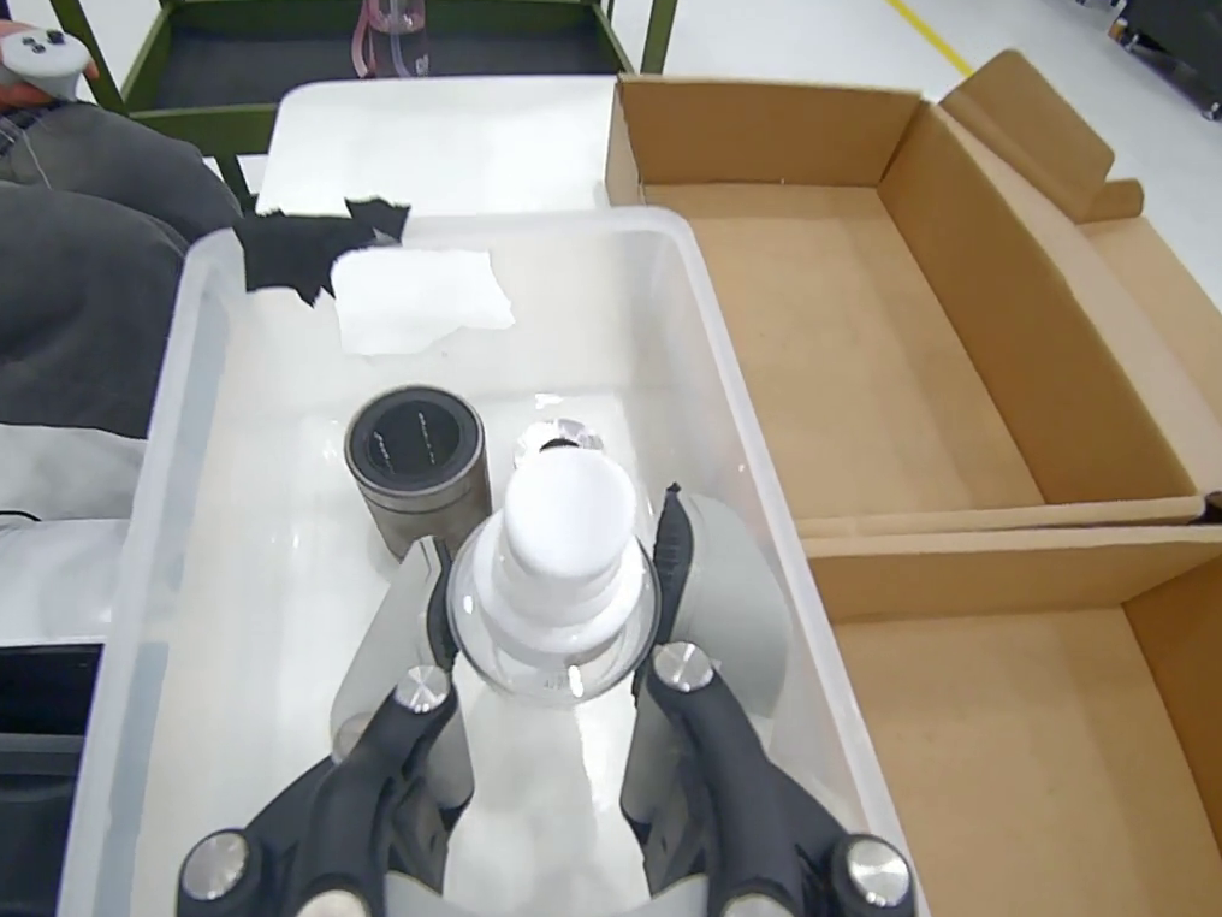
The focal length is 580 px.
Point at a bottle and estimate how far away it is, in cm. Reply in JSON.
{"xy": [391, 28], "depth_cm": 72.9}
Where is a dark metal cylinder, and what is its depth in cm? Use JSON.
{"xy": [417, 443], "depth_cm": 23.9}
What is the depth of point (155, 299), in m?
0.462
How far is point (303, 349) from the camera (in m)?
0.267
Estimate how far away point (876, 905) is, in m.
0.064
